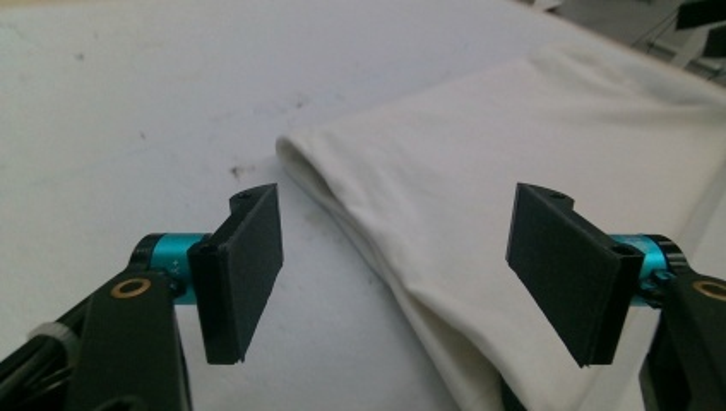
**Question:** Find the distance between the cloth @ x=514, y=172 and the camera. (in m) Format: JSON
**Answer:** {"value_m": 0.234}

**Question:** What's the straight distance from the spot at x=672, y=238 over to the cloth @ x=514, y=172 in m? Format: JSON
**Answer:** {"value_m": 0.095}

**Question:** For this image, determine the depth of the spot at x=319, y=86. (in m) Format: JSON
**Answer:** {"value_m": 0.272}

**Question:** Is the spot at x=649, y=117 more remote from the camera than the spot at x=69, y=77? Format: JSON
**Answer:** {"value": true}

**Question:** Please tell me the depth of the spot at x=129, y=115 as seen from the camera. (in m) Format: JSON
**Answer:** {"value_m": 0.214}

